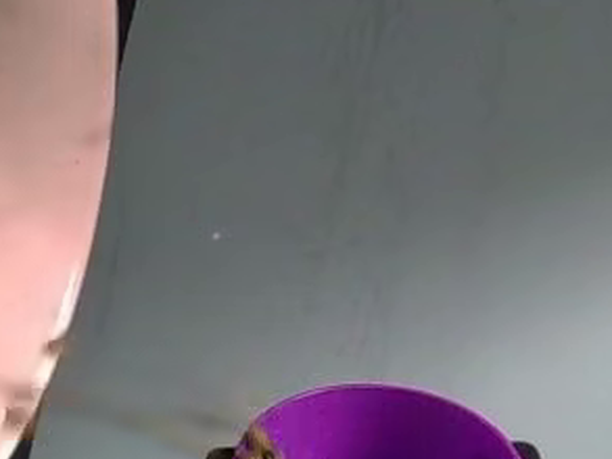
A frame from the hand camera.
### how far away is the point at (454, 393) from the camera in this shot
756 mm

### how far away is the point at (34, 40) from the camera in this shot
201 mm

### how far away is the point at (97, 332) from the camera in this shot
759 mm

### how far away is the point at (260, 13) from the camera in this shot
809 mm

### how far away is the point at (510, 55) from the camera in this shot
807 mm

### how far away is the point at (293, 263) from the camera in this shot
771 mm

